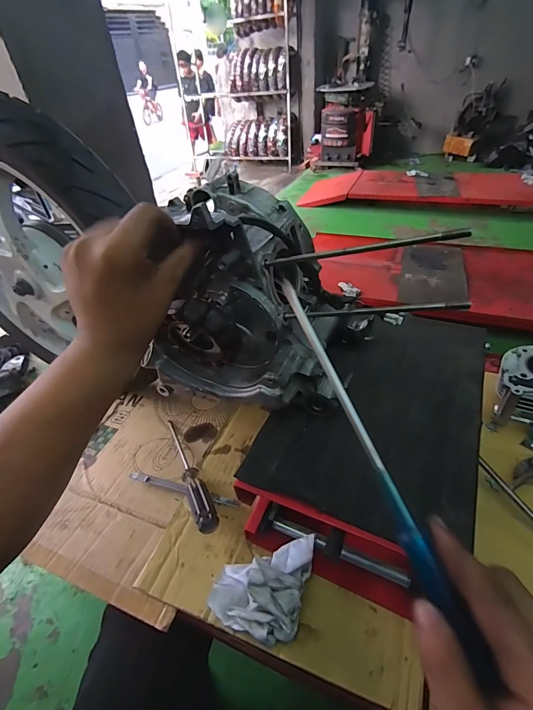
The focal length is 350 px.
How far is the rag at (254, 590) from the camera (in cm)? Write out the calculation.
Edge pixels: (288, 542), (288, 642)
Actual span parallel to the image plane ≈ 11.5 cm
Span in the image = 642 - 542 = 100 px
Distance = focal length * actual span / span in the image = 350 * 11.5 / 100 = 40.2 cm
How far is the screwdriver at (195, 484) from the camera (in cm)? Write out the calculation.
Edge pixels: (171, 421), (209, 533)
Actual span parallel to the image plane ≈ 18.2 cm
Span in the image = sqrt((209 - 171)^2 + (533 - 421)^2) = 118 px
Distance = focal length * actual span / span in the image = 350 * 18.2 / 118 = 54.0 cm
